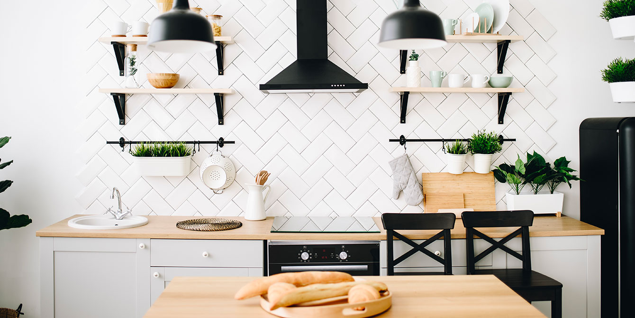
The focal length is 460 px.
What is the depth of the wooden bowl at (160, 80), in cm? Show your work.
Edges: (147, 78), (179, 78)
Actual span ~ 21.1 cm
Apparent span = 179 - 147 = 32 px
Distance = focal length * actual span / apparent span = 460 * 21.1 / 32 = 303.3 cm
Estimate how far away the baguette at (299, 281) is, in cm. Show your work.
Edges: (234, 296), (352, 276)
Actual span ~ 37.8 cm
Apparent span = sqrt((352 - 234)**2 + (296 - 276)**2) = 120 px
Distance = focal length * actual span / apparent span = 460 * 37.8 / 120 = 144.9 cm
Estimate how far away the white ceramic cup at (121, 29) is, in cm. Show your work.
Edges: (112, 27), (129, 27)
Actual span ~ 10.7 cm
Apparent span = 129 - 112 = 17 px
Distance = focal length * actual span / apparent span = 460 * 10.7 / 17 = 289.5 cm
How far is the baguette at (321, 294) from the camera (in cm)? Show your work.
Edges: (269, 303), (384, 283)
Actual span ~ 34.3 cm
Apparent span = sqrt((384 - 269)**2 + (303 - 283)**2) = 117 px
Distance = focal length * actual span / apparent span = 460 * 34.3 / 117 = 134.9 cm
